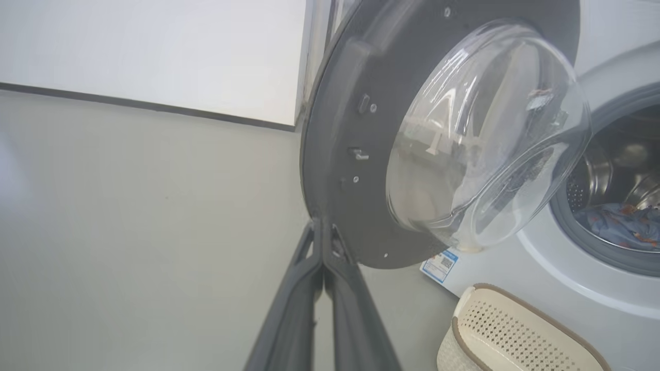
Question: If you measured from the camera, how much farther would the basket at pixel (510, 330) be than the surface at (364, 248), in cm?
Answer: About 22.2 cm

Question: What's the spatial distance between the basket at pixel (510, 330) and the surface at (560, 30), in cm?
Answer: About 59.1 cm

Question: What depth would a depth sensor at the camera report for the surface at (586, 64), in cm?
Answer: About 38.6 cm

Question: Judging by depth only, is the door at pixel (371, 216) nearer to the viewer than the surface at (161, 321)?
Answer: Yes

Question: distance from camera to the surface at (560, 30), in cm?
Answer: About 29.1 cm

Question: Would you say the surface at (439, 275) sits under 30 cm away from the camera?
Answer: No

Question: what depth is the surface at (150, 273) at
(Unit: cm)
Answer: About 56.4 cm

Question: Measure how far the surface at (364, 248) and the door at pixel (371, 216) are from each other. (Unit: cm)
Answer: About 5.1 cm

